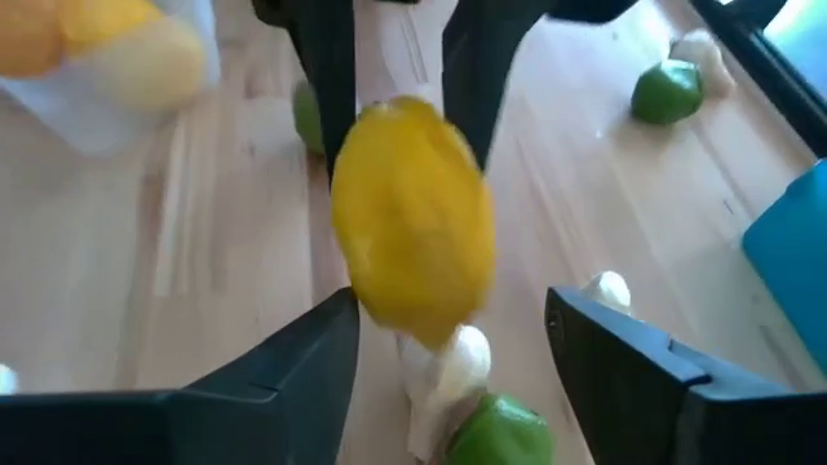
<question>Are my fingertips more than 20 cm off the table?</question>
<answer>No.</answer>
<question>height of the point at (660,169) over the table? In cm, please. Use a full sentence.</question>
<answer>The point at (660,169) is 0.0 cm above the table.</answer>
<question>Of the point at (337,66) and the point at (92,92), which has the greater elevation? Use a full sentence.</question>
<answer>The one that's higher is the point at (337,66).</answer>
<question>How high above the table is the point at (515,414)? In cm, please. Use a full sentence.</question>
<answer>Relative to the table, the height of the point at (515,414) is 3.8 cm.</answer>
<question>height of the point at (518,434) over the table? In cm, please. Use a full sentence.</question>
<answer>Relative to the table, the height of the point at (518,434) is 4.0 cm.</answer>
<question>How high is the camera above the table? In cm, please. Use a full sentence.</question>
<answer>The camera is 22.9 cm above the table.</answer>
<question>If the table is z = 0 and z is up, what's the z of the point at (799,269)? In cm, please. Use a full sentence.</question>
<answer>Measured up from the table, the point at (799,269) is at 2.9 cm.</answer>
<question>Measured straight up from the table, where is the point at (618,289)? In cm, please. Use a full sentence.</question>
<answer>Relative to the table, the height of the point at (618,289) is 3.2 cm.</answer>
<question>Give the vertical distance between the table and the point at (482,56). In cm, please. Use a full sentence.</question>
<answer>The point at (482,56) is 15.5 cm above the table.</answer>
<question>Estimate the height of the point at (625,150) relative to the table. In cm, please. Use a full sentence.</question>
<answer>The point at (625,150) is 0.0 cm above the table.</answer>
